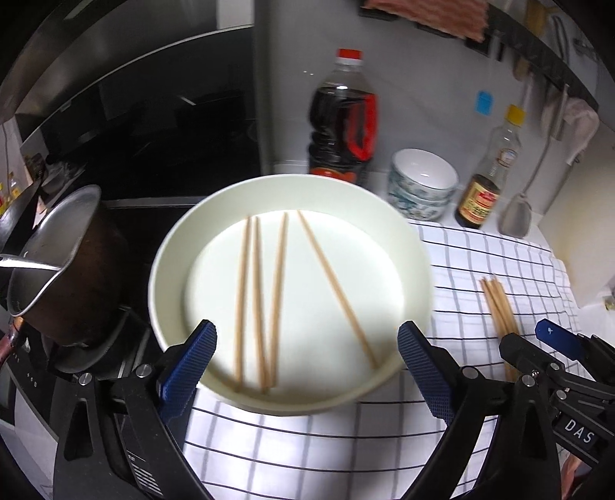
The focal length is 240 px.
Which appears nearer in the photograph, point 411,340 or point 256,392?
point 411,340

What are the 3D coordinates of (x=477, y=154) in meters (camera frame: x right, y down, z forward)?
(0.339, -0.206, 0.349)

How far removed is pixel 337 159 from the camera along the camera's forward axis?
0.306 meters

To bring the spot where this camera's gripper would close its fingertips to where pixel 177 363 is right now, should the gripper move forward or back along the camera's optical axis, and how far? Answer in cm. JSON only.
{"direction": "back", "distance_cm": 5.8}

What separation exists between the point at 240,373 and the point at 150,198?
40.9cm

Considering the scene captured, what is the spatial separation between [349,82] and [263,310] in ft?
0.985

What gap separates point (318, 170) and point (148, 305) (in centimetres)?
30.1

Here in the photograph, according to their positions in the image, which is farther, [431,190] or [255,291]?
[431,190]

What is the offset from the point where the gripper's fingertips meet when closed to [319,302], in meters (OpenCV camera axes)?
(0.013, 0.014, 0.127)

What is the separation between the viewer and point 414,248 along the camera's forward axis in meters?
0.247

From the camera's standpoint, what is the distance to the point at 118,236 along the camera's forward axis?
0.212m

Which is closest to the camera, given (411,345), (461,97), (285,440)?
(411,345)

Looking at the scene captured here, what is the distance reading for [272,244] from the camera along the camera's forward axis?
30.6 cm

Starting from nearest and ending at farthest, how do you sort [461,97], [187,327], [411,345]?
[411,345], [187,327], [461,97]

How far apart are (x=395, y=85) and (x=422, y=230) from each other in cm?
24.6

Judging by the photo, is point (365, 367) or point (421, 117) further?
point (421, 117)

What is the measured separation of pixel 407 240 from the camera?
0.259 meters

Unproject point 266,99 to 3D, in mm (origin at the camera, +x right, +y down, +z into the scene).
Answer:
(-66, -249, 310)

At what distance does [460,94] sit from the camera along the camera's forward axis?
269 mm

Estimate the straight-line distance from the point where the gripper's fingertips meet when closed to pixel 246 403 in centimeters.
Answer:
8.4

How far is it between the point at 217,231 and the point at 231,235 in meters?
0.020

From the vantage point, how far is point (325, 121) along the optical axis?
270 millimetres

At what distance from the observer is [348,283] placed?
0.274 metres

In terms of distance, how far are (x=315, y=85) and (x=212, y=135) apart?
18.4cm

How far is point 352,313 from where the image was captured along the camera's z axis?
248mm

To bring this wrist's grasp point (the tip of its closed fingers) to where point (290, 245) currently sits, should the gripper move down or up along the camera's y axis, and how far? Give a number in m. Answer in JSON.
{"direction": "up", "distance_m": 0.051}

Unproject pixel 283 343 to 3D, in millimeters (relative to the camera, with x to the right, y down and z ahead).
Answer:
(-25, 86, 225)
